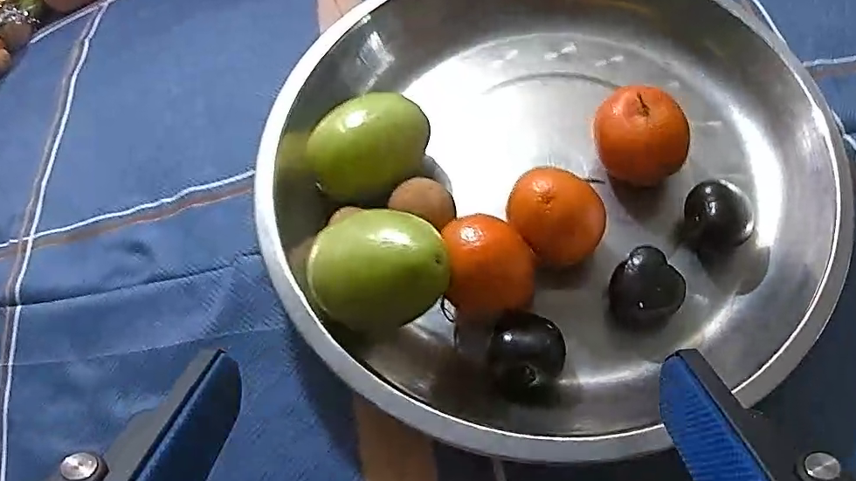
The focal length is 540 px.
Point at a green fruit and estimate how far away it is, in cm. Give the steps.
Position in the image: (377, 269)
Endpoints: (377, 209), (377, 330)
Apparent span = 330 − 209 = 121 px
Real span ≈ 3.6 cm
Depth = focal length × real span / apparent span = 540 × 3.6 / 121 = 16.1 cm
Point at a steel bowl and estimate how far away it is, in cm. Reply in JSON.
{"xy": [508, 48], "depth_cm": 25.7}
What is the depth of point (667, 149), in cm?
18.5
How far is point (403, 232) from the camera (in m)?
0.151
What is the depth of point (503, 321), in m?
0.173
